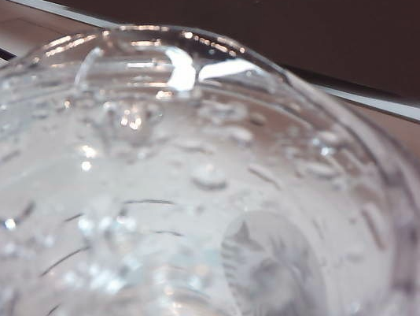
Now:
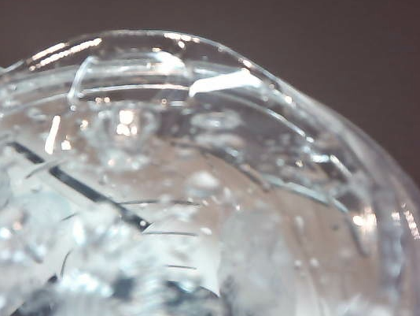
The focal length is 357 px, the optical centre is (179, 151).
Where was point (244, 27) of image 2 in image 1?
out of view
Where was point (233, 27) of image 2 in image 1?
out of view
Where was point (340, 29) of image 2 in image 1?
out of view
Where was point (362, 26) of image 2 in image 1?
out of view
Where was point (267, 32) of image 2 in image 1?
out of view
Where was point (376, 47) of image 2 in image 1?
out of view
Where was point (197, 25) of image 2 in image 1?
out of view
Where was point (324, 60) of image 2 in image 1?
out of view
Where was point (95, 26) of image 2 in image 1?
out of view
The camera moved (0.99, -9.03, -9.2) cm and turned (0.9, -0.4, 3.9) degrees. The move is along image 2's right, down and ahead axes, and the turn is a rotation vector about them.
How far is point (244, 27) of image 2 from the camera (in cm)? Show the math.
In image 1: out of view, so can't triangulate
Depth by eye ≈ 31.5 cm
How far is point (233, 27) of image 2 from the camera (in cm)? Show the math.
In image 1: out of view, so can't triangulate
Depth by eye ≈ 32.3 cm
